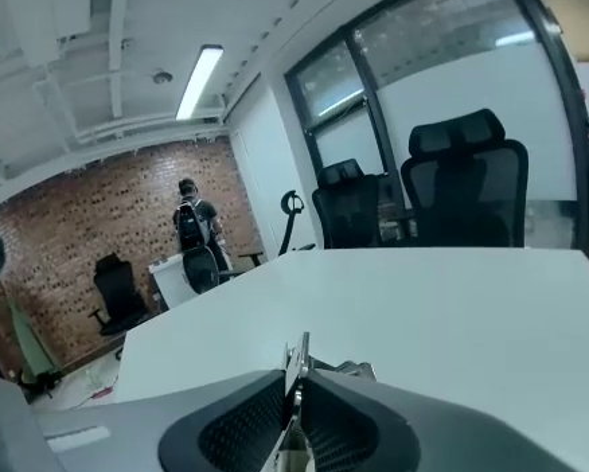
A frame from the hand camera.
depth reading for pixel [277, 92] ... 7.7 ft
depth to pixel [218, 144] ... 10.6 ft
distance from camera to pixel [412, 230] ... 5.4 ft
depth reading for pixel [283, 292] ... 1.4 ft
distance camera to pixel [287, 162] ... 8.3 ft
